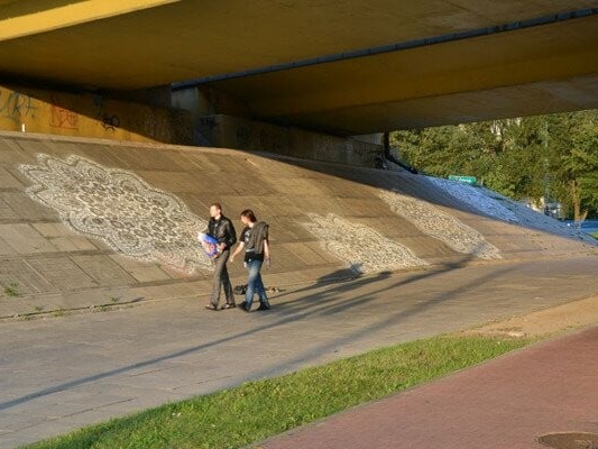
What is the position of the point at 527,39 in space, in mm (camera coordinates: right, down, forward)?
(6088, -4910, 23084)

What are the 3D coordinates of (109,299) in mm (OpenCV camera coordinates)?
(-3338, 1314, 15387)

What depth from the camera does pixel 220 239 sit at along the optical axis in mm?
14654

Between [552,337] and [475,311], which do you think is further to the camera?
[475,311]

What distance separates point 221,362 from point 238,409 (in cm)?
269

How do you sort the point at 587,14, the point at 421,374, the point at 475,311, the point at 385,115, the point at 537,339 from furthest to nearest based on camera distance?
the point at 385,115, the point at 587,14, the point at 475,311, the point at 537,339, the point at 421,374

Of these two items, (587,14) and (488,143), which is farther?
(488,143)

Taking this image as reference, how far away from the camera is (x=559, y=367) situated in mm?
8930

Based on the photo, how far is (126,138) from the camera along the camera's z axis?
88.1 ft

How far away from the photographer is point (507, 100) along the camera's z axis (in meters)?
29.6

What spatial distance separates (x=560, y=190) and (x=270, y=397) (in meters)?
68.0

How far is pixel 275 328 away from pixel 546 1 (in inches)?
328

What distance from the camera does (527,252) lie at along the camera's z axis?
103 ft

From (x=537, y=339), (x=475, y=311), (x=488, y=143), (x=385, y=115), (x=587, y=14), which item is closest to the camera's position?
(x=537, y=339)

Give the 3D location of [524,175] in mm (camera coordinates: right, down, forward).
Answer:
(18121, -3922, 69739)

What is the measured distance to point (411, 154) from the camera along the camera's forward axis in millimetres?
68377

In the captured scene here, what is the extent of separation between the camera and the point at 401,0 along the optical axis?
646 inches

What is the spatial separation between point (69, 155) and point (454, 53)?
11291 mm

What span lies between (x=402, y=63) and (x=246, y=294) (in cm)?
1456

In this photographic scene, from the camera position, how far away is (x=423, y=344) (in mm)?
10549

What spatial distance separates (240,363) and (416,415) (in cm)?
323

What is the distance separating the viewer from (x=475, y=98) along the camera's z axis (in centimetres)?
2910

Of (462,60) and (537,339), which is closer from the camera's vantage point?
(537,339)
